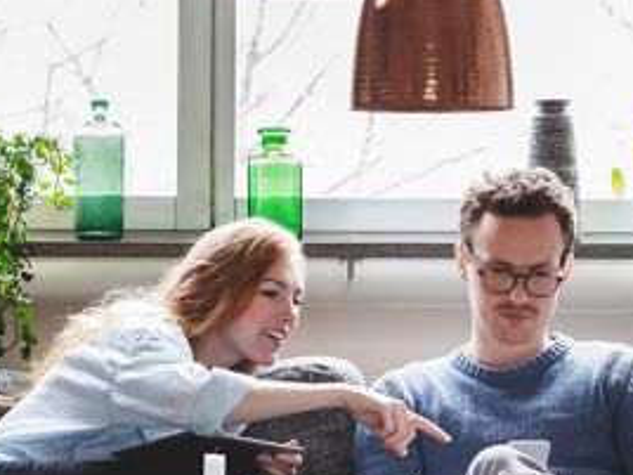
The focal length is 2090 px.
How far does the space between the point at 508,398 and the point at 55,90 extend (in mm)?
1285

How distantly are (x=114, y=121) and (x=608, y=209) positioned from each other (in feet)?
3.25

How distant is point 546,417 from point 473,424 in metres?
0.12

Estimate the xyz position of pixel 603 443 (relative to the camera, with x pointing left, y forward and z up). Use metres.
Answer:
(-0.46, 3.33, -0.33)

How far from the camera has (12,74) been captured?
4206mm

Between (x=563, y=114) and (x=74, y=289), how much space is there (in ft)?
3.30

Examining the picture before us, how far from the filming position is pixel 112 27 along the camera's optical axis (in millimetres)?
4196

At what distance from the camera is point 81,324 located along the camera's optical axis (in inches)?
136

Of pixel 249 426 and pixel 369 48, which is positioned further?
pixel 249 426

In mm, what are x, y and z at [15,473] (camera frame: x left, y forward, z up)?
(447, 3110, -350)

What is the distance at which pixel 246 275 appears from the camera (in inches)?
134

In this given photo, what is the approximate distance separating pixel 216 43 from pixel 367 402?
126 centimetres

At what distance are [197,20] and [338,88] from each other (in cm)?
31

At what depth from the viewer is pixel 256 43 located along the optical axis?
418cm

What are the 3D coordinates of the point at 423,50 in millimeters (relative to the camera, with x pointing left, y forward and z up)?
(-135, 2644, 234)

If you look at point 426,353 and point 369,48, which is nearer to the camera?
point 369,48

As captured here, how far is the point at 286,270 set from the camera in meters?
3.43

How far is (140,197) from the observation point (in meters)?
4.19

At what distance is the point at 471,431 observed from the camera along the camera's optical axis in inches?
131

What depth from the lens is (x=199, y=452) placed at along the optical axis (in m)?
3.13
